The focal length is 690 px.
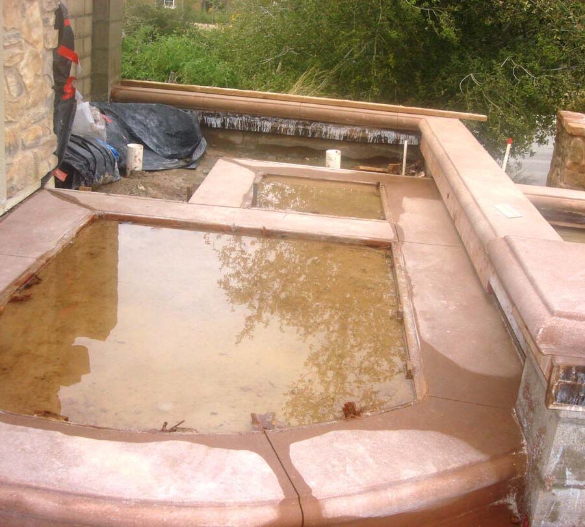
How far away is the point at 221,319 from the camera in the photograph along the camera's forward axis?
3.54 metres

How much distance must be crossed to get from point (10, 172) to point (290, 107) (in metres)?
3.93

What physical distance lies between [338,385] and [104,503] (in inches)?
48.6

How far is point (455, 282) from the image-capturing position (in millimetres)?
4113

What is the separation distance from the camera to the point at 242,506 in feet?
7.26

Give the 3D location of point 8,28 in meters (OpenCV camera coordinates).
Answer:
(-1.69, -1.39, 4.10)

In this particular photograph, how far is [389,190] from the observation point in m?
6.09

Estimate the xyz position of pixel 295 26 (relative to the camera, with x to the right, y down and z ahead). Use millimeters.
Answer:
(51, -4105, 11977)

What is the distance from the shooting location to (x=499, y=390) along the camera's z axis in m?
3.04

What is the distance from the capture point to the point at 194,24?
17.2m

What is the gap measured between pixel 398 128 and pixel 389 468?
18.7 ft

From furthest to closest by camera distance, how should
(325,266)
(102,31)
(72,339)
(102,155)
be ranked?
1. (102,31)
2. (102,155)
3. (325,266)
4. (72,339)

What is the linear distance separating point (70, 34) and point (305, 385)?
3.55 meters

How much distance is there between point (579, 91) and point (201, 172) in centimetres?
758

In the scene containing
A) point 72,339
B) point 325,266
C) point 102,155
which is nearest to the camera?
point 72,339

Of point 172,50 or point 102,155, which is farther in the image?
point 172,50

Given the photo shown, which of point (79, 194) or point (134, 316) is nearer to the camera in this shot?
point (134, 316)

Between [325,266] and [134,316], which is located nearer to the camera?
[134,316]

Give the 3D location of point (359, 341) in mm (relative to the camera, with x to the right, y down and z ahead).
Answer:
(335, 390, 3445)

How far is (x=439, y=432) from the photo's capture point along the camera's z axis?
2703 millimetres

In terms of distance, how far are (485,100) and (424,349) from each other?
9679mm

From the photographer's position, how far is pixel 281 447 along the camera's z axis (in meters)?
2.53

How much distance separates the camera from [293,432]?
2646mm
